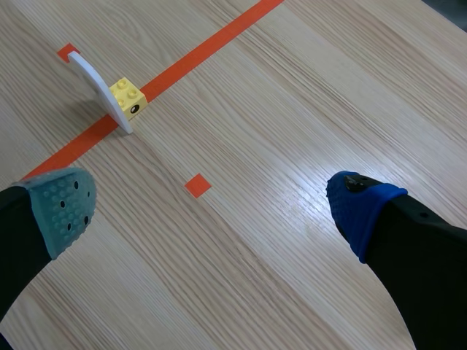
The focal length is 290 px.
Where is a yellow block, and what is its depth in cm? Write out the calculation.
Location: (132, 101)
Opposite edges: (116, 82), (139, 111)
Size in the image = sqrt((139 - 116)**2 + (111 - 82)**2) = 37 px
Physical size ~ 3.6 cm
Distance from the camera = focal length * physical size / size in the image = 290 * 3.6 / 37 = 28.2 cm
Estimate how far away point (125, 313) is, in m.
0.253
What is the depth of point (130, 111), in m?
0.294
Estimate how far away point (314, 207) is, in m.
0.293
